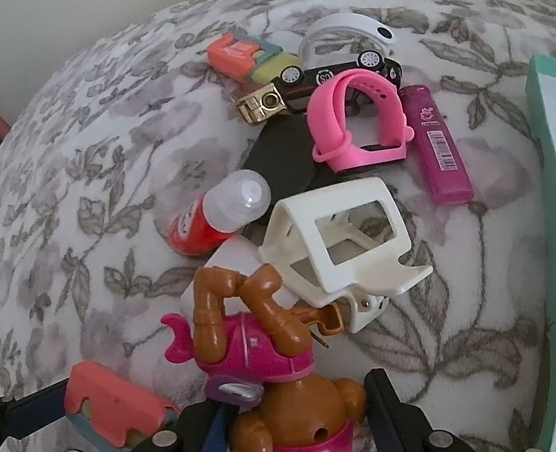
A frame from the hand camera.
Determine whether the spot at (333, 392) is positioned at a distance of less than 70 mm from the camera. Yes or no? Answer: no
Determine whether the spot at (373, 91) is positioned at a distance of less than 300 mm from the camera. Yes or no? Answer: yes
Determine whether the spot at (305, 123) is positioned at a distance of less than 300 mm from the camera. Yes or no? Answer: yes
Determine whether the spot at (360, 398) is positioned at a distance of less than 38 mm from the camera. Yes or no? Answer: no
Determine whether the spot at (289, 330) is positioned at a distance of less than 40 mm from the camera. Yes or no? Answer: no
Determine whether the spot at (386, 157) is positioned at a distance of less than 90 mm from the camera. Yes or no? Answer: no
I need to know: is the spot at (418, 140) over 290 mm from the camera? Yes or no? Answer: no
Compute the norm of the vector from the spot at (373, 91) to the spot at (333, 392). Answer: 142 mm
